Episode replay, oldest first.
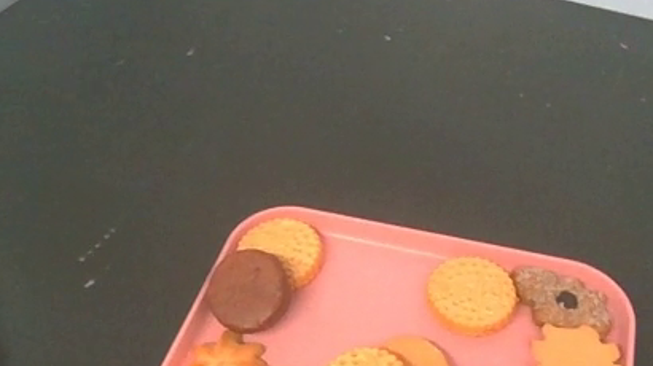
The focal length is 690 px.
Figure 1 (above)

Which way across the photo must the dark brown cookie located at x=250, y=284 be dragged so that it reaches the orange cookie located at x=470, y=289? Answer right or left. Right
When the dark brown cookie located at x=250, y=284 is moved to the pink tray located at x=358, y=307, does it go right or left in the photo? Right
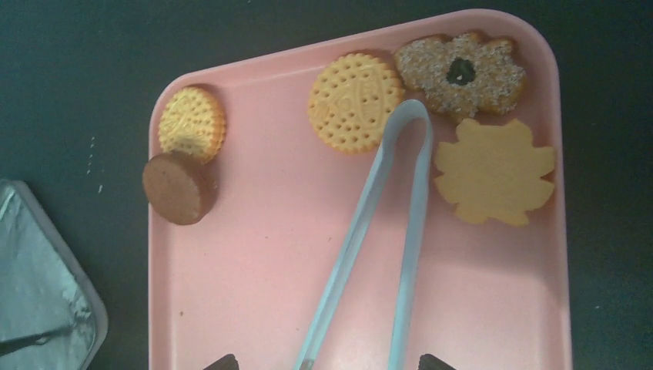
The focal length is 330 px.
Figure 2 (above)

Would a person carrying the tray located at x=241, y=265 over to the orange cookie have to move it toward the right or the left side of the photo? Right
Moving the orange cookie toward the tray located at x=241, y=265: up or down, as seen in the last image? Down
